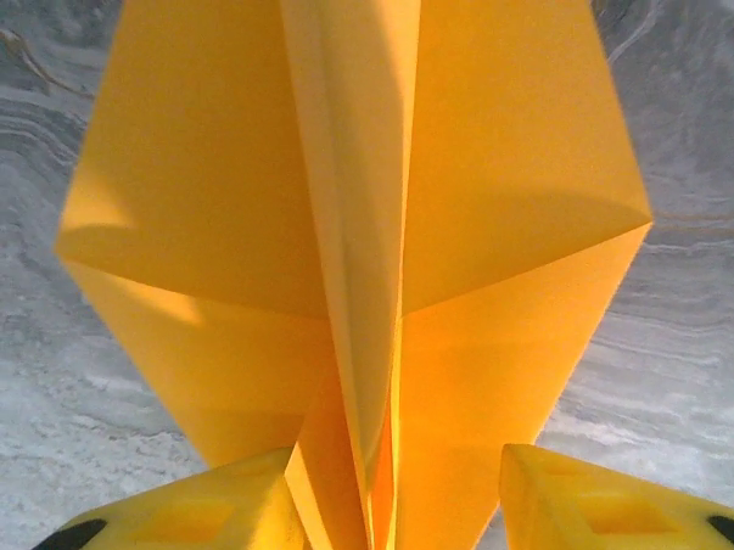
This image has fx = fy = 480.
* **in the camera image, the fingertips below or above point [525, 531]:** Above
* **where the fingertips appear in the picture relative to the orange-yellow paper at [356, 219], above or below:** Below
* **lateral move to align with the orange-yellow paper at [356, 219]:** Left: 1cm
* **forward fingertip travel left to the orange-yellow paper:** 2cm
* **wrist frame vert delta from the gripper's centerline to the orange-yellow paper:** Up: 4cm
